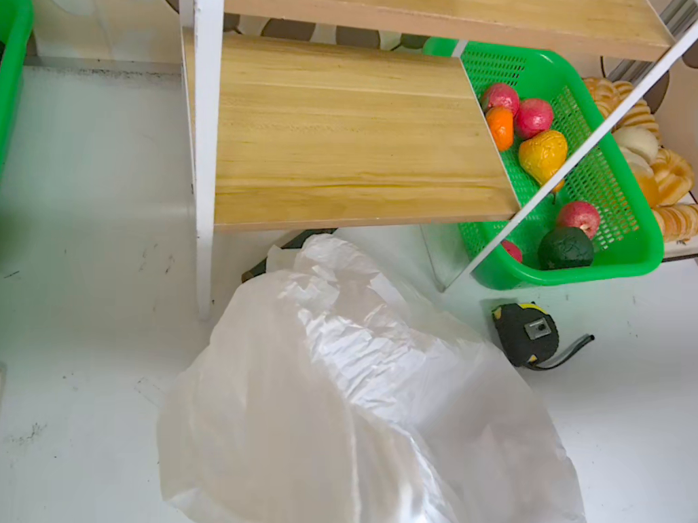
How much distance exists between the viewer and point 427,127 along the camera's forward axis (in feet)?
1.47

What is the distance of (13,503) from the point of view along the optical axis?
369mm

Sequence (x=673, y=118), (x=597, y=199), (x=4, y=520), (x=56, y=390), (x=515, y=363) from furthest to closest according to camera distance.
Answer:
(x=673, y=118) > (x=597, y=199) > (x=515, y=363) > (x=56, y=390) > (x=4, y=520)

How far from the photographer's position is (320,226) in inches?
14.69

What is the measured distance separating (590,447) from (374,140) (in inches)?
16.14

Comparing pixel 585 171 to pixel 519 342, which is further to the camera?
pixel 585 171

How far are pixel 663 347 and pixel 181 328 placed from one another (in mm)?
625

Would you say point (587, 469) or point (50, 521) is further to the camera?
point (587, 469)

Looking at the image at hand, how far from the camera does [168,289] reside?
1.577ft

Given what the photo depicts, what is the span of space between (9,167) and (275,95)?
1.004 feet

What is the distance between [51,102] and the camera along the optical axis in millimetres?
555

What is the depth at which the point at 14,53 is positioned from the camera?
44.9cm

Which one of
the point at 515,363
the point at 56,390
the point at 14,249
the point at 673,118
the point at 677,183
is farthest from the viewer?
the point at 673,118

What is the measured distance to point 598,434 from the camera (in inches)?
20.35

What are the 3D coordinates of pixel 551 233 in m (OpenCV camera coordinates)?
(0.270, -0.034, 0.587)

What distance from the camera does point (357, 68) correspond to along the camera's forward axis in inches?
18.21

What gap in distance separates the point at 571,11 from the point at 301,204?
22.1 centimetres

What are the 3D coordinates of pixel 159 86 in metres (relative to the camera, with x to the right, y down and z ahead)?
(-0.239, -0.208, 0.604)

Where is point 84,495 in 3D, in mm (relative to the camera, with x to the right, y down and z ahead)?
(-217, 181, 382)

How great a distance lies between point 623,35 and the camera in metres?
0.27

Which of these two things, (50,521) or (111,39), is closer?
(50,521)

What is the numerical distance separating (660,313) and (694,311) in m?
0.07

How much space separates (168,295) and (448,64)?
0.38m
